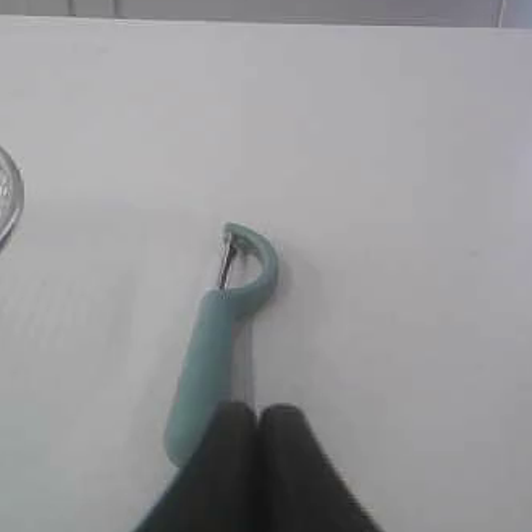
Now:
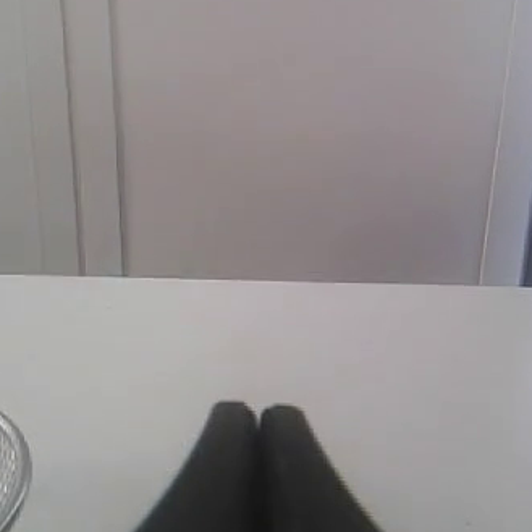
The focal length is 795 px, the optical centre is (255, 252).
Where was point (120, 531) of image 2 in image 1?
[120, 261]
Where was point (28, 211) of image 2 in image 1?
out of view
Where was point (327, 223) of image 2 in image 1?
out of view
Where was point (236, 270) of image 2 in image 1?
[237, 20]
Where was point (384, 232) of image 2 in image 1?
out of view
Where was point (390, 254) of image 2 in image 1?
[403, 3]
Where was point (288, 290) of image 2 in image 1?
[294, 32]
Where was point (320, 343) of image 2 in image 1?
[327, 86]
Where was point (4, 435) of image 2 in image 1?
out of view
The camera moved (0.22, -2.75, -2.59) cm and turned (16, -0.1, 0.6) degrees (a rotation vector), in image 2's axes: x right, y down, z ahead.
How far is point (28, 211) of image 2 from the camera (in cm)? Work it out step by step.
In image 1: out of view, so can't triangulate
Depth ~ 106.3 cm
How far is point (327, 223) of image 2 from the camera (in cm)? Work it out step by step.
In image 1: out of view, so can't triangulate
Depth ~ 104.0 cm
